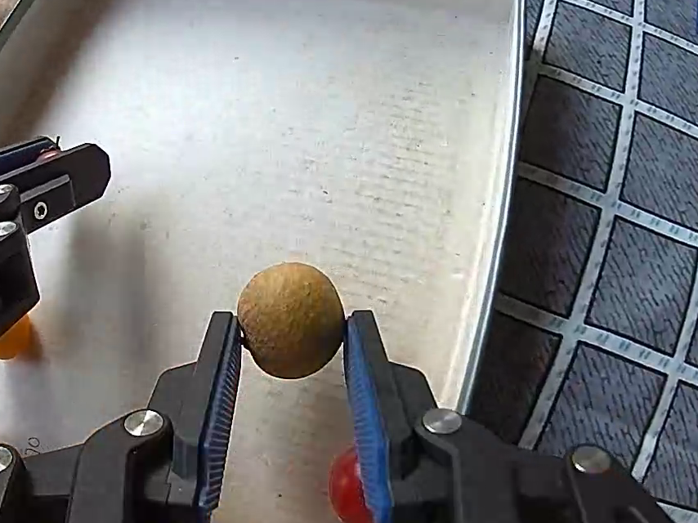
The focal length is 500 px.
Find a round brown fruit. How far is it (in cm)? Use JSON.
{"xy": [290, 319], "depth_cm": 11.2}
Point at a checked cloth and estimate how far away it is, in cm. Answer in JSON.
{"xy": [668, 216], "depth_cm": 13.1}
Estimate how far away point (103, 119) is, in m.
0.193
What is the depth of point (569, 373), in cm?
12.2
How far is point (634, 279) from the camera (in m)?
0.127
